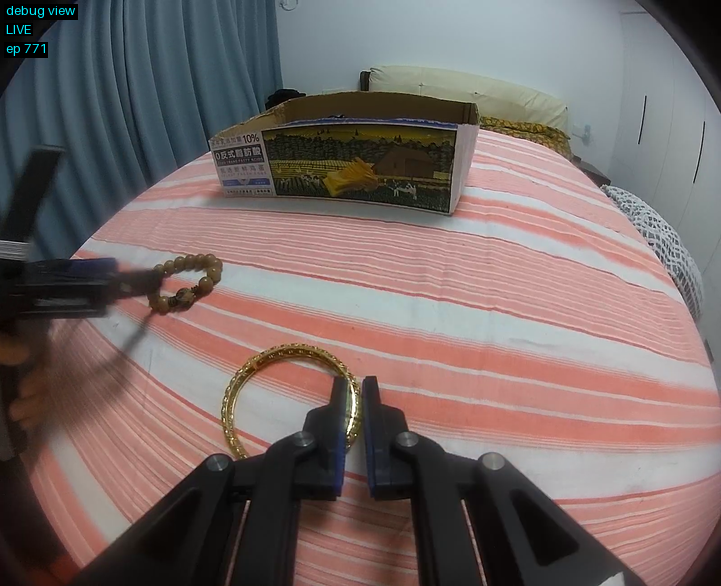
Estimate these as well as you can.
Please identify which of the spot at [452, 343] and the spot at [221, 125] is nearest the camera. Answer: spot at [452, 343]
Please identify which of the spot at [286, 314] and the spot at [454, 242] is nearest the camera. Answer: spot at [286, 314]
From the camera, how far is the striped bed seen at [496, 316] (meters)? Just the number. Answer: 0.151
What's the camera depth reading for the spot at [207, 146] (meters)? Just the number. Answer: 1.348
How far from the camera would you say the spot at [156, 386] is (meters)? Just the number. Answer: 0.129
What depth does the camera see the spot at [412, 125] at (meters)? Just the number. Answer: 0.181
